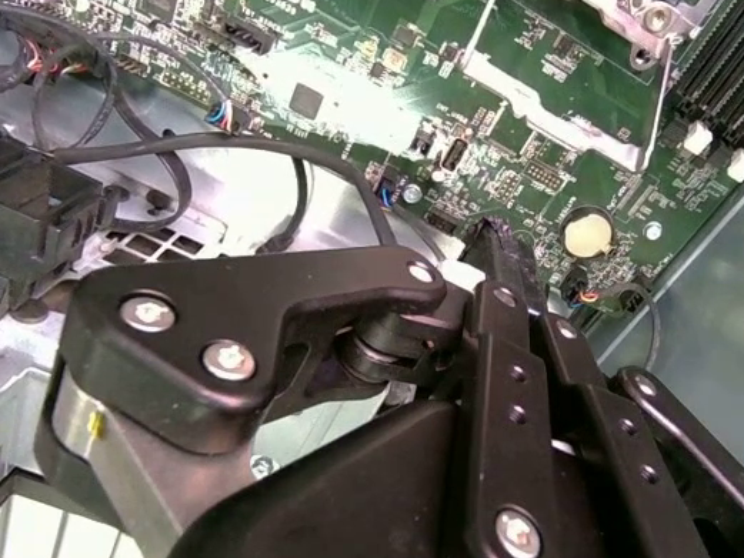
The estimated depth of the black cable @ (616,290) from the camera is 25.3 cm.
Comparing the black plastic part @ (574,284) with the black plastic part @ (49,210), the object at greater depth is the black plastic part @ (574,284).
